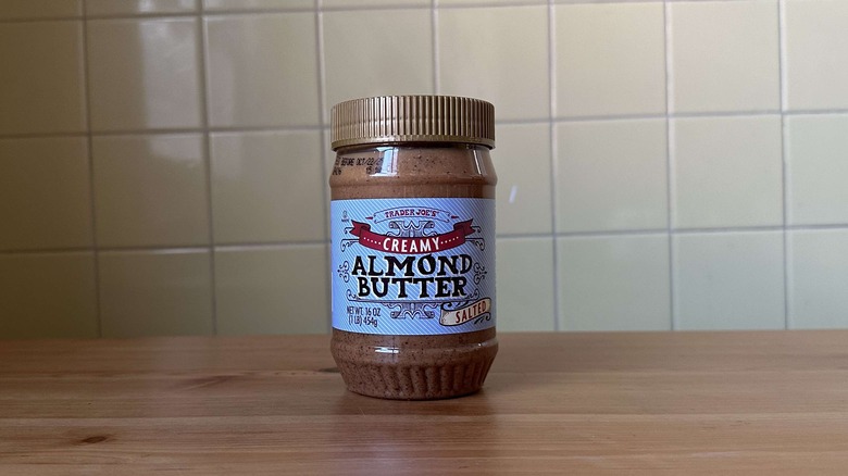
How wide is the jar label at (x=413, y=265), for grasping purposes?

7.2 cm

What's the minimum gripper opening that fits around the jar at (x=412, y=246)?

7.2 cm

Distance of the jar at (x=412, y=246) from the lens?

45.3 cm

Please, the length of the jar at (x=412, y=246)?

13.5 cm

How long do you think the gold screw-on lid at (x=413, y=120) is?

7.3 cm

